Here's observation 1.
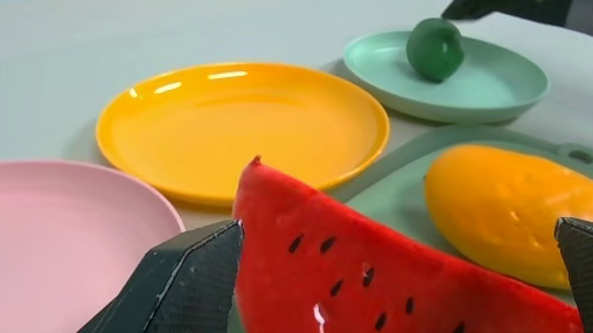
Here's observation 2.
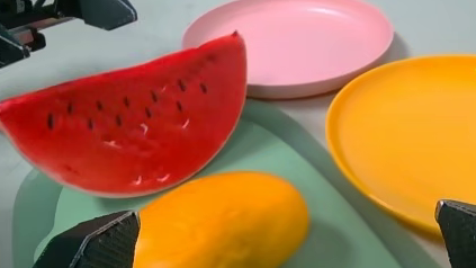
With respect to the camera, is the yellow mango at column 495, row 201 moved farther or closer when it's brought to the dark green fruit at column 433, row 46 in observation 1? Farther.
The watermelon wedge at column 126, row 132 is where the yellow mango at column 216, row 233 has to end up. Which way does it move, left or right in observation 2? Left.
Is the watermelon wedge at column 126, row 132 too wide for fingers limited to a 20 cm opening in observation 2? No.
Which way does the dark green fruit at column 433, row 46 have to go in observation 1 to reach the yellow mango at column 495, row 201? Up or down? Down.
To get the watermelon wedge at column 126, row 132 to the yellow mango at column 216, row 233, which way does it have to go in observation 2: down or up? Down.
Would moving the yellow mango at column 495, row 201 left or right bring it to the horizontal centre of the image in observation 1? Left.
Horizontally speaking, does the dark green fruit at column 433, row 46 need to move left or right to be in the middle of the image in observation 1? Left.
